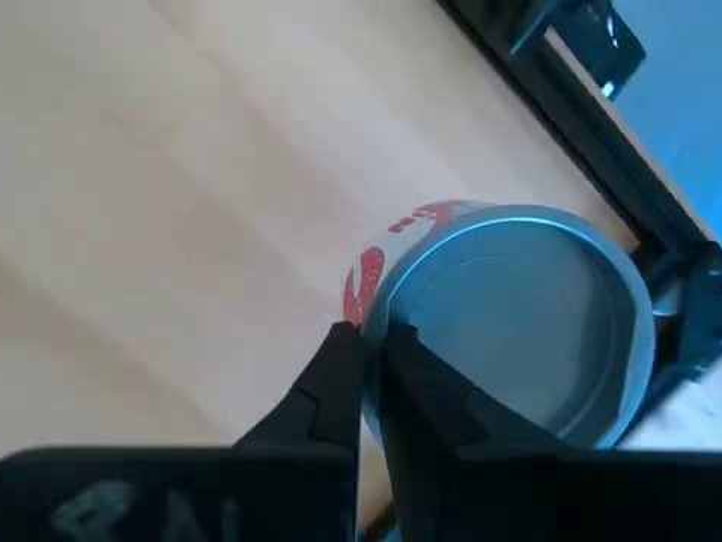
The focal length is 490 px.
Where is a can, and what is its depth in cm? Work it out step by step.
Location: (518, 288)
Opposite edges: (380, 235), (652, 368)
Size in the image = sqrt((652 - 380)^2 + (368 - 235)^2) = 303 px
True size: about 7.0 cm
Depth = focal length * true size / size in the image = 490 * 7.0 / 303 = 11.3 cm
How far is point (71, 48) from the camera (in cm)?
21.9
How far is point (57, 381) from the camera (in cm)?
25.0
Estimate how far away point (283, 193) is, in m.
0.246
